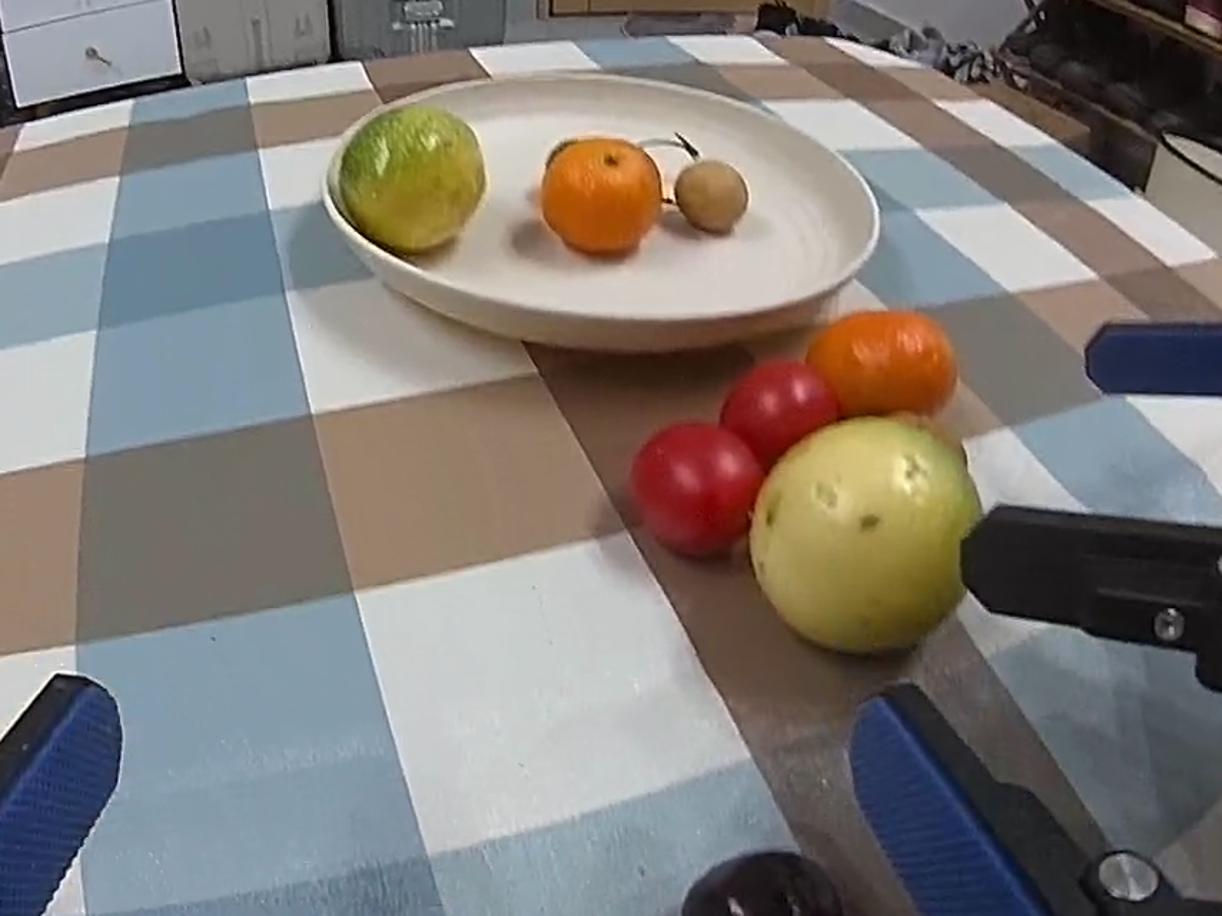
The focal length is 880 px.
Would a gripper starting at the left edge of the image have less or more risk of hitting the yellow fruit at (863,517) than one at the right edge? less
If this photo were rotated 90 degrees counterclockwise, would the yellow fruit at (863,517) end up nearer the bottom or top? top
